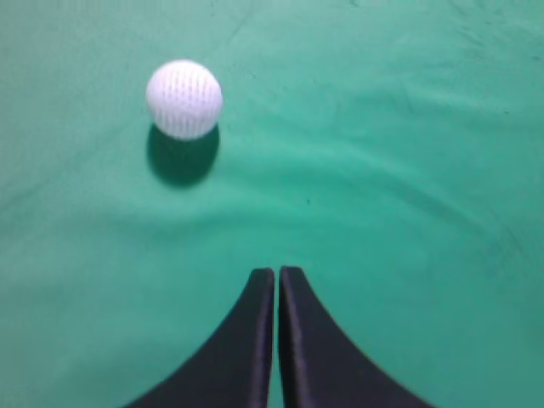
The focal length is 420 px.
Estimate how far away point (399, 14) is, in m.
0.273
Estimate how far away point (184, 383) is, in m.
0.065
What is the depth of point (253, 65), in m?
0.256
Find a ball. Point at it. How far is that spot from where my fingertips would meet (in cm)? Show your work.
Where the fingertips would meet: at (279, 299), depth ~ 12.0 cm
Ball: at (184, 97), depth ~ 20.8 cm
Ahead = object depth - fingertip depth = 20.8 - 12.0 = 8.8 cm
Right of the fingertips ~ -4.6 cm
Down from the fingertips ~ -7.7 cm
Distance = sqrt(ahead**2 + right**2 + down**2) = sqrt(8.8**2 + (-4.6)**2 + (-7.7)**2) = 12.6 cm
